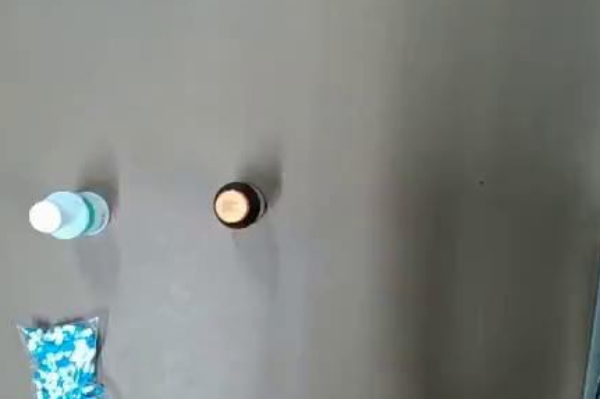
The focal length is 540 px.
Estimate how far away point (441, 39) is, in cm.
55.5
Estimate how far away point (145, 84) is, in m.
0.565
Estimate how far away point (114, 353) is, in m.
0.603
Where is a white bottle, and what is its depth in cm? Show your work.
Position in the image: (67, 216)
Edges: (69, 192), (69, 238)
Size in the image = 238 − 192 = 46 px
Real size ≈ 4.4 cm
Depth = focal length × real size / size in the image = 540 × 4.4 / 46 = 51.7 cm
